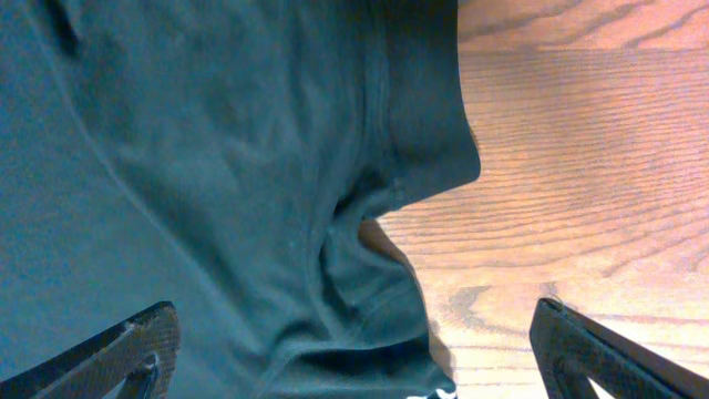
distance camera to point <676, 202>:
0.29 meters
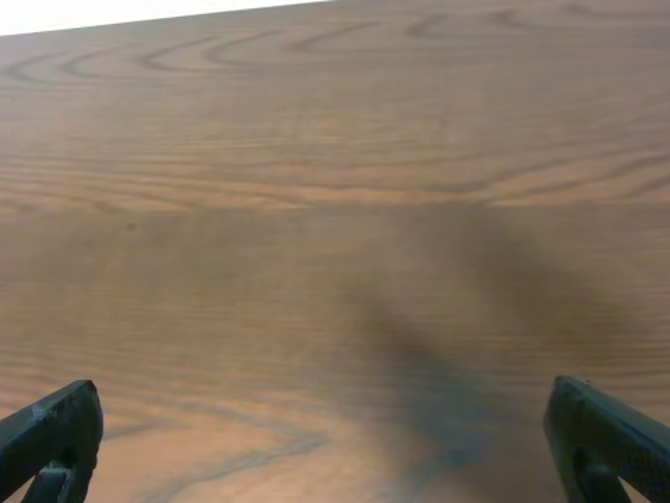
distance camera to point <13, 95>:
0.54 meters
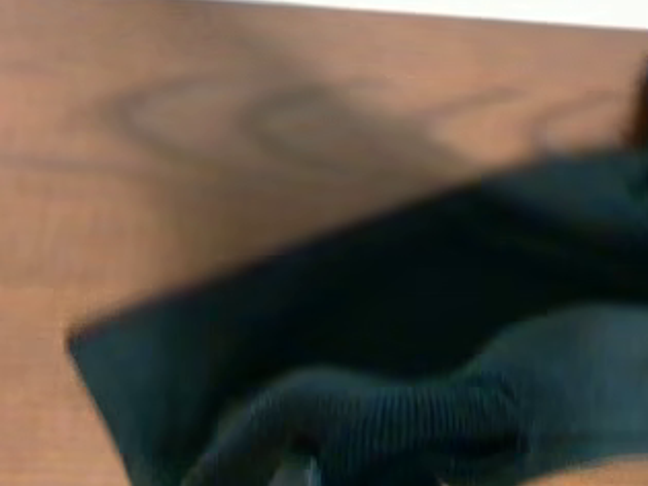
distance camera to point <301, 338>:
0.40 meters
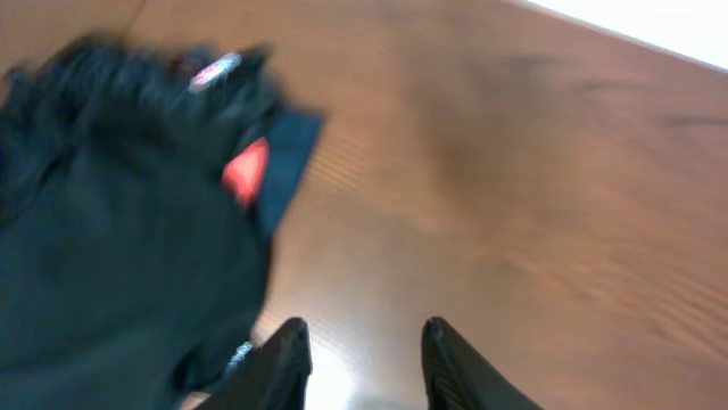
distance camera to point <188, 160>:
0.42 meters
